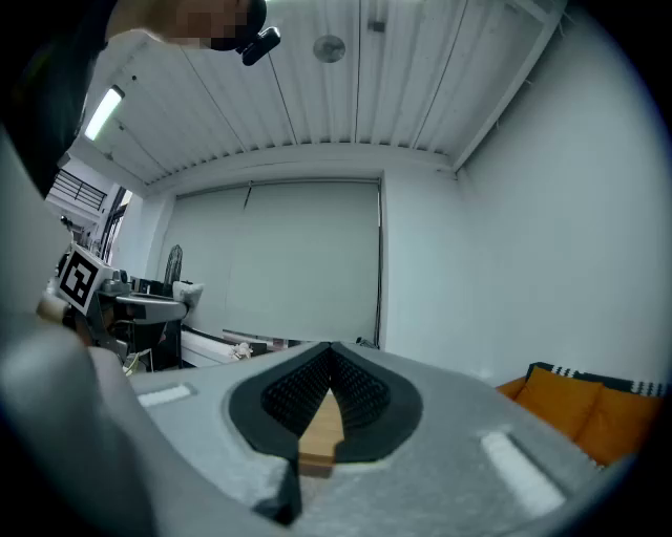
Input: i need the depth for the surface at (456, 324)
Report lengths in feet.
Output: 4.1ft.
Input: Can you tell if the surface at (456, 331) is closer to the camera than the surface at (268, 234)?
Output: Yep.
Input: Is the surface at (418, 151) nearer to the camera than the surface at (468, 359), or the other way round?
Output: The surface at (468, 359).
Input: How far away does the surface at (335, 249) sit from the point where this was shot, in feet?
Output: 5.4ft.
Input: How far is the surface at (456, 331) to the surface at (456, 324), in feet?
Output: 0.2ft.
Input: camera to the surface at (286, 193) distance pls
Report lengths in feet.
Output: 5.9ft.
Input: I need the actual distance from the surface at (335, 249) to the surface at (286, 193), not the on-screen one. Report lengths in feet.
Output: 3.1ft.
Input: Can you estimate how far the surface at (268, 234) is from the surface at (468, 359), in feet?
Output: 8.3ft.
